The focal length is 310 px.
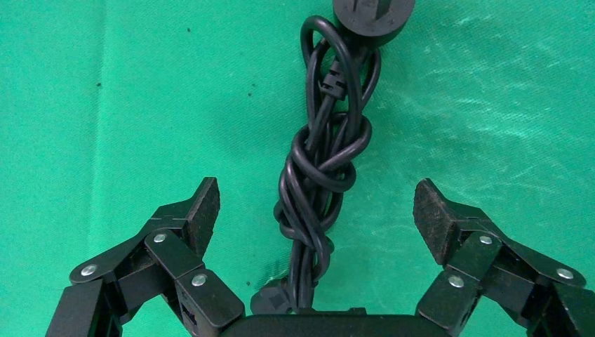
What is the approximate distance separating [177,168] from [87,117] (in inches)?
2.89

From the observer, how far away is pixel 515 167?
18.1cm

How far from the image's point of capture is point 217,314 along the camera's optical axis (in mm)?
75

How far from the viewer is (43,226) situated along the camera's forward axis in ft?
0.800

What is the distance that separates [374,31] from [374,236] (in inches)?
5.02

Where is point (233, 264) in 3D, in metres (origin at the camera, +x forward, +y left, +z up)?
(0.227, 0.048, -0.069)

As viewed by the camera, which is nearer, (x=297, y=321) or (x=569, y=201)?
(x=297, y=321)

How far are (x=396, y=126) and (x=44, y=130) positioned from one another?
248mm

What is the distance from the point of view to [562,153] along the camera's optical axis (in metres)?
0.176

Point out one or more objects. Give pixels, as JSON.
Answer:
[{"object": "cord", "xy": [320, 168]}]

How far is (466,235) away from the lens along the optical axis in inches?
4.54

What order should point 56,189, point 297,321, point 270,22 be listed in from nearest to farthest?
point 297,321 → point 270,22 → point 56,189

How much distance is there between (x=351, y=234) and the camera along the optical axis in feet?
0.680

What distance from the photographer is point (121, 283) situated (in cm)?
9.5

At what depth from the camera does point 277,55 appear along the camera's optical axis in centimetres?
18.5

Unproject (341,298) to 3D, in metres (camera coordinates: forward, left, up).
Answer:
(0.221, -0.031, -0.091)

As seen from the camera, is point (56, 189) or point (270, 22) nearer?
point (270, 22)

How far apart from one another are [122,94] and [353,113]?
15.8cm
